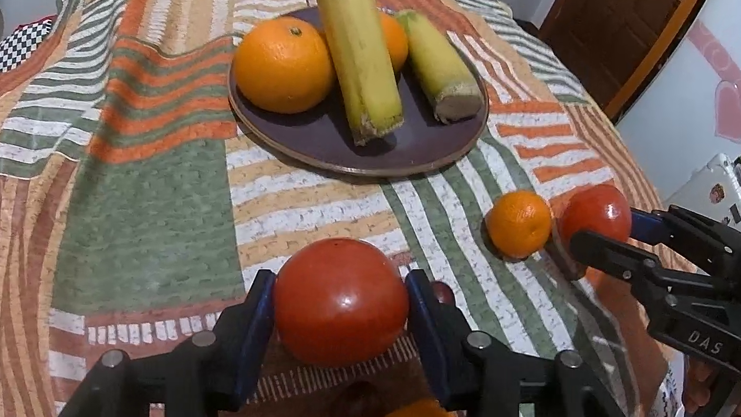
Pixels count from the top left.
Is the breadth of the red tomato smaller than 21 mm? No.
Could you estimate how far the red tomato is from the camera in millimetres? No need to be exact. 94 mm.
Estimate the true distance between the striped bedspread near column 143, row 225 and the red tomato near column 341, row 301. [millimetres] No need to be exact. 124 mm.
